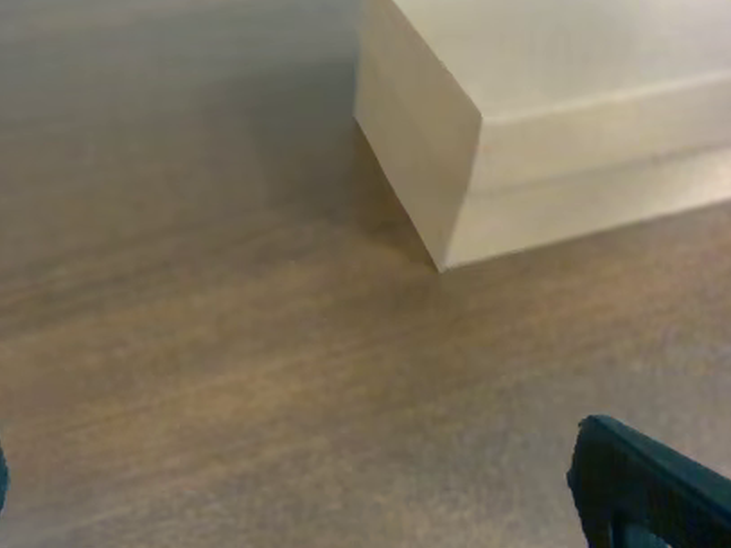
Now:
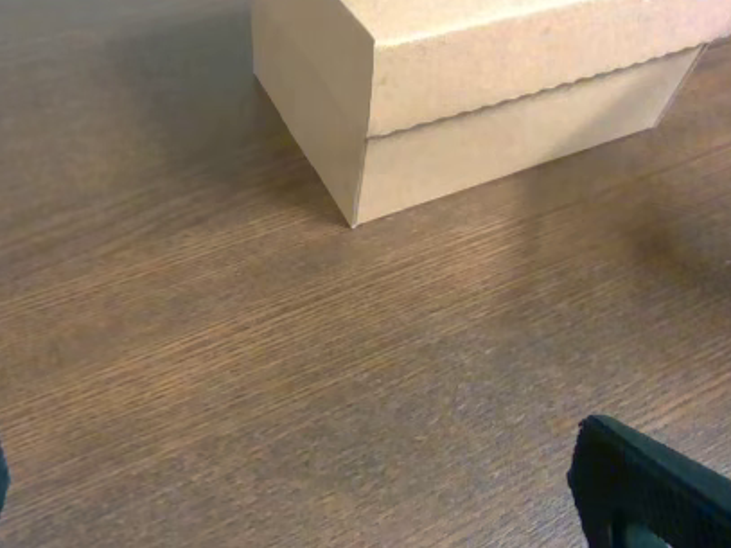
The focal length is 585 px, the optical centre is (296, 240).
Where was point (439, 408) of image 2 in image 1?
[511, 447]
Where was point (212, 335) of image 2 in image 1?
[309, 357]
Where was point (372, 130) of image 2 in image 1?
[471, 190]
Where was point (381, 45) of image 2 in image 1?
[488, 121]
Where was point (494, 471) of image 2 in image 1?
[560, 511]
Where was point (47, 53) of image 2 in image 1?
[170, 85]
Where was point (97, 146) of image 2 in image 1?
[213, 175]
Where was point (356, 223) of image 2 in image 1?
[444, 267]
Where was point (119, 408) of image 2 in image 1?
[226, 414]
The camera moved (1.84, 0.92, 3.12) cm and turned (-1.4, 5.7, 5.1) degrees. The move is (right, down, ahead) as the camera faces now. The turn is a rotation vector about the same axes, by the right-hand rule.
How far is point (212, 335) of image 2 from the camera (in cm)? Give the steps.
Match in image 1: (309, 357)
Lens distortion: small
Without the rotation = (309, 357) rotated by (1.4, -5.7, -5.1) degrees = (261, 343)
Shift in x = 261 − 212 = 49 px
Pixels from centre = 261 − 296 = -35 px
Depth = (focal length × move right − pixels from centre × move ahead) ÷ shift = (585 × 1.84 − (-35) × 3.12) ÷ 49 = (1076.4 − (-109.2)) ÷ 49 = 1185.6 ÷ 49 = 24.2 cm
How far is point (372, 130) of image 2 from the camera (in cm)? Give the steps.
Match in image 1: (471, 190)
Lens distortion: small
Without the rotation = (471, 190) rotated by (1.4, -5.7, -5.1) degrees = (404, 164)
Shift in y = 164 − 130 = 34 px
Pixels from centre = 164 − 240 = -76 px
Depth = (focal length × move down − pixels from centre × move ahead) ÷ shift = (585 × 0.92 − (-76) × 3.12) ÷ 34 = (538.2 − (-237.12)) ÷ 34 = 775.32 ÷ 34 = 22.8 cm
